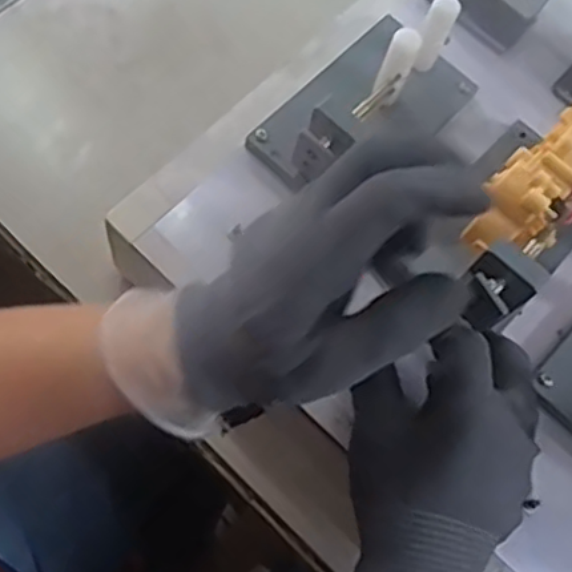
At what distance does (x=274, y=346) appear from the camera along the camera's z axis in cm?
29.4

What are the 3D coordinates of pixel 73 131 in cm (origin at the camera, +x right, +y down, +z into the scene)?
(-14.1, -10.3, 50.6)

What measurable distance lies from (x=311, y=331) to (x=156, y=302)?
8.4 cm

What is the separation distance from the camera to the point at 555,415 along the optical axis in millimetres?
400

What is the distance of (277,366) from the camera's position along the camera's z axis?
296mm

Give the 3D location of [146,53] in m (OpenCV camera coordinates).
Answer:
(-0.098, -0.163, 0.536)

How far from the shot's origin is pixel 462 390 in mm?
335

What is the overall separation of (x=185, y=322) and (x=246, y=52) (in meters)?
0.29

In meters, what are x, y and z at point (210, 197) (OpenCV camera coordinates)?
(-0.041, -0.048, 0.415)

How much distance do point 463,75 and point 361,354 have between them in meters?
0.23

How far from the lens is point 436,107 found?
1.448ft

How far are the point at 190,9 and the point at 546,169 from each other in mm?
311

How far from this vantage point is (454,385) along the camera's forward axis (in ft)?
1.11

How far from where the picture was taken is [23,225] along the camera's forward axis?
1.546ft

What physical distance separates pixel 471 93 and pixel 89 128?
245 mm

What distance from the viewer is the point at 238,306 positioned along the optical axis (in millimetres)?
303

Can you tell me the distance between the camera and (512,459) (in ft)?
1.12
